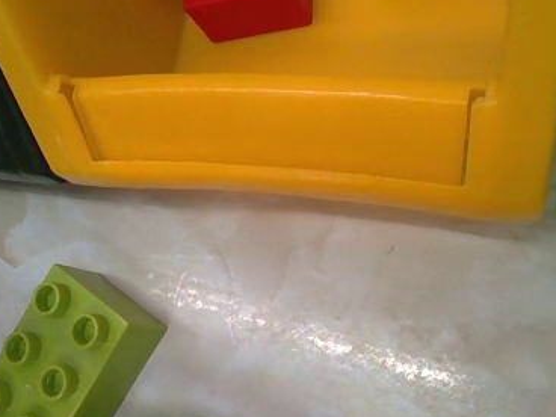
Would you say the orange-yellow bin at pixel (277, 129) lies more than 80 millimeters from where the camera is? (Y/N) -> Y
At what distance from the camera does pixel (488, 18) appear? -> about 155 millimeters
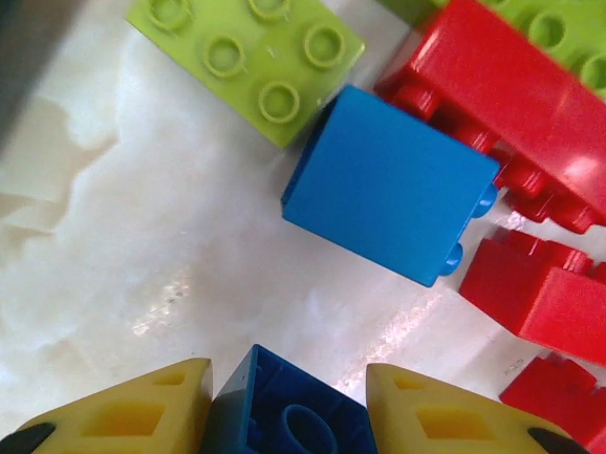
Would you say the long red brick at pixel (529, 104) lies more than 200 millimeters from where the camera is? (Y/N) -> N
At what distance from the camera does pixel (365, 426) appear? -> about 85 millimeters
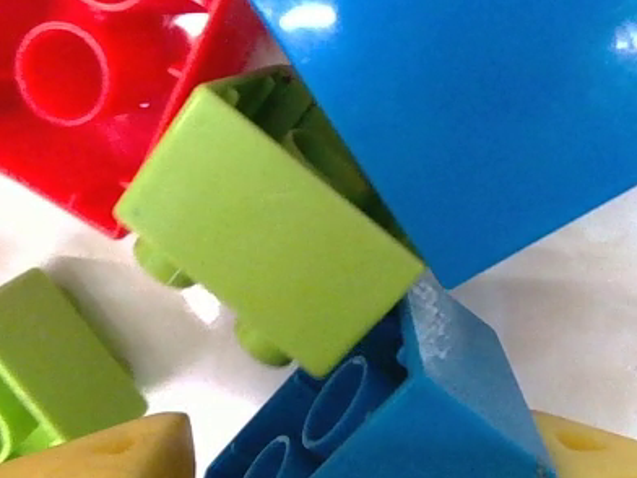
Would you say pixel (515, 337) lies more than 200 millimeters from where the camera is? (Y/N) -> N
At what distance from the camera does the blue lego at pixel (374, 472) appear? -> about 67 millimeters
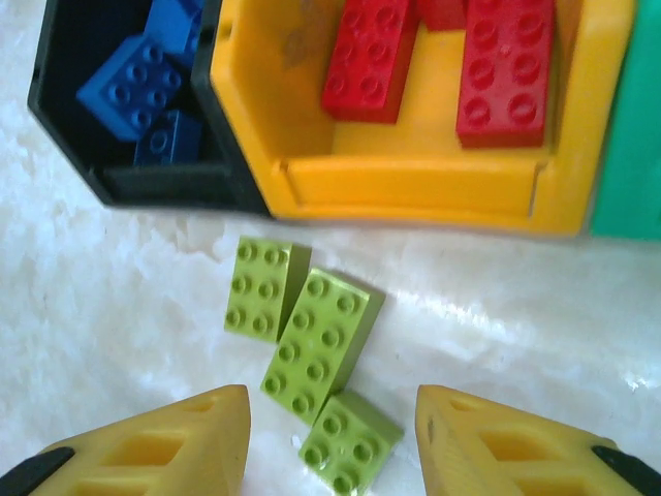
Would you say the orange-yellow bin at pixel (413, 186) lies more than 70 millimeters from where the camera is? (Y/N) -> Y
At what distance from the camera does pixel (238, 118) appear? -> about 150 millimeters
